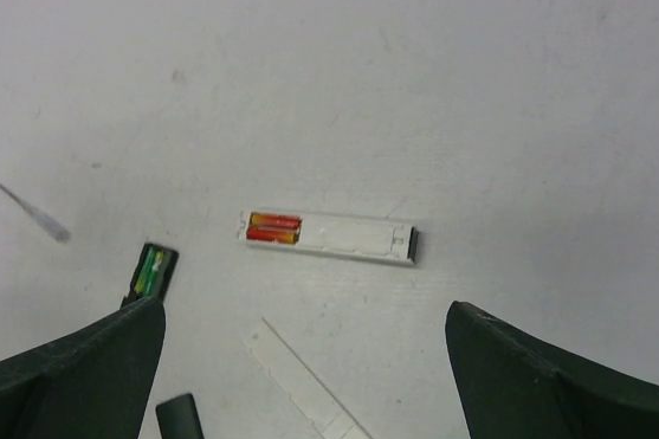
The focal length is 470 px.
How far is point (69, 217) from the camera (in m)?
0.493
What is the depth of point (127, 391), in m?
0.119
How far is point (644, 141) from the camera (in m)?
0.325
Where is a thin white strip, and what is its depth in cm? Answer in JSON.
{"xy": [286, 370], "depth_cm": 38.0}
